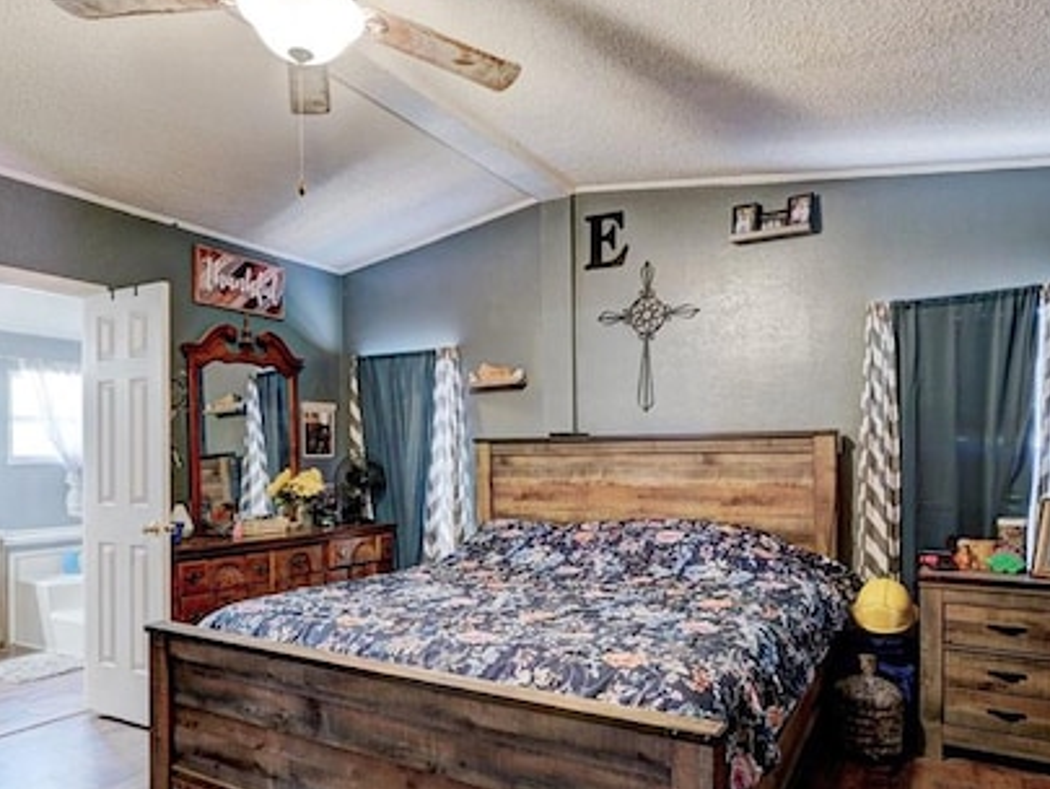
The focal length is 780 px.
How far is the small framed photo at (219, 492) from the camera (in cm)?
444.5
